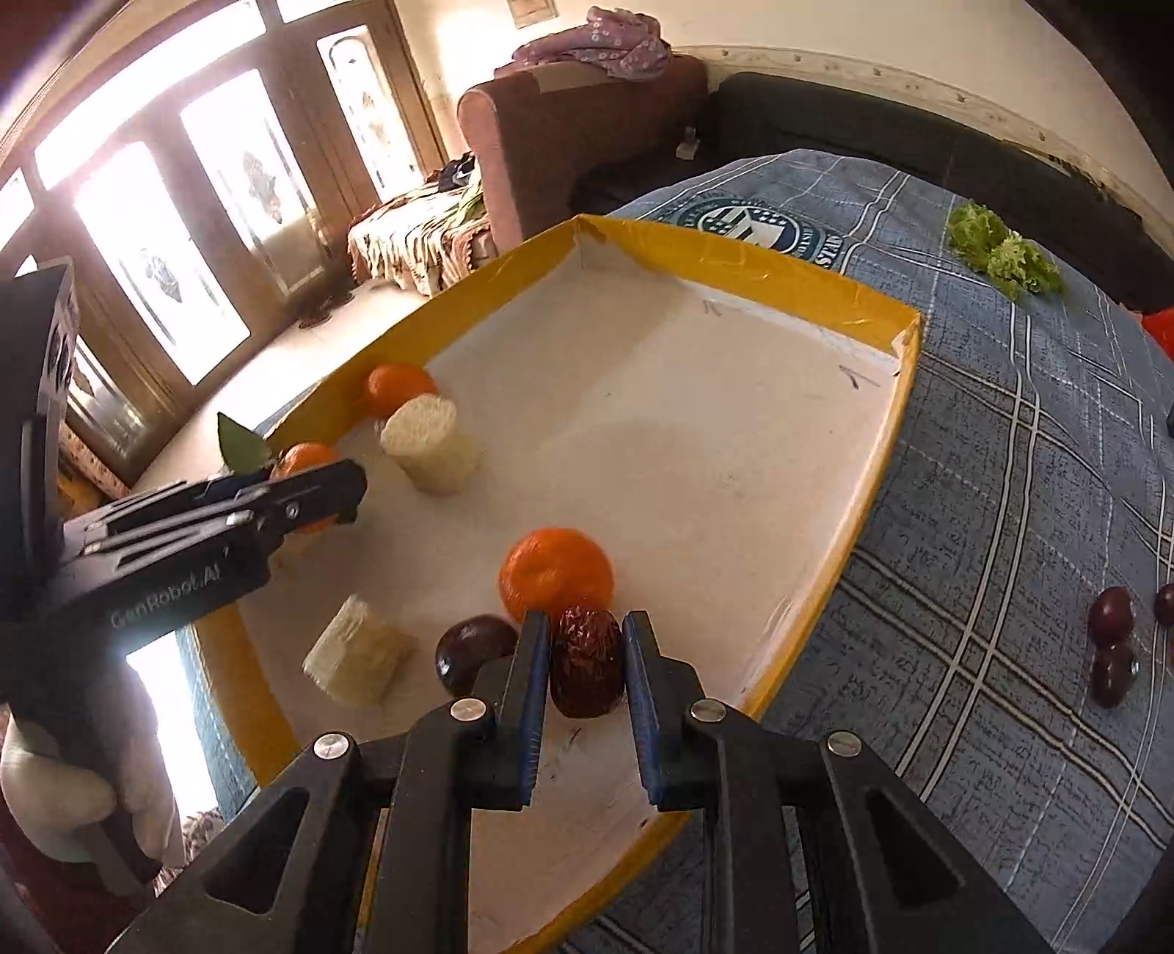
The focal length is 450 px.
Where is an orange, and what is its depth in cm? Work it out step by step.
Location: (556, 568)
Opposite edges: (498, 583), (609, 562)
Size in pixels = √((609 - 498)² + (583 - 562)²) = 113 px
Real size ≈ 3.5 cm
Distance from the camera = focal length · real size / size in pixels = 450 · 3.5 / 113 = 13.9 cm
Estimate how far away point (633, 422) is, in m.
0.199
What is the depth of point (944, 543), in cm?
14.0
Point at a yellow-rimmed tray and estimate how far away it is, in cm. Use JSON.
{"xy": [690, 398], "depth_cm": 20.2}
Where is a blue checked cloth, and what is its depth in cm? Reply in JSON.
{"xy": [935, 604], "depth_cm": 12.9}
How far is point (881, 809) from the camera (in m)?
0.048
